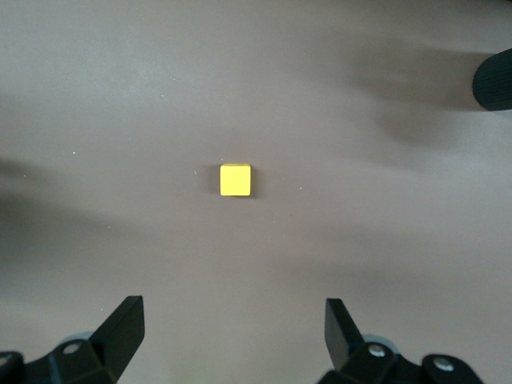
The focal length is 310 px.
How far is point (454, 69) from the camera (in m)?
0.53
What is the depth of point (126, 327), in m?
0.13
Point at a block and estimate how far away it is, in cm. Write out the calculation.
Position in the image: (236, 180)
Endpoints: (236, 164), (236, 196)
Size in pixels = 196 - 164 = 32 px
True size ≈ 5.3 cm
Depth = focal length · true size / size in pixels = 310 · 5.3 / 32 = 51.3 cm
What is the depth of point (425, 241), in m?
0.59
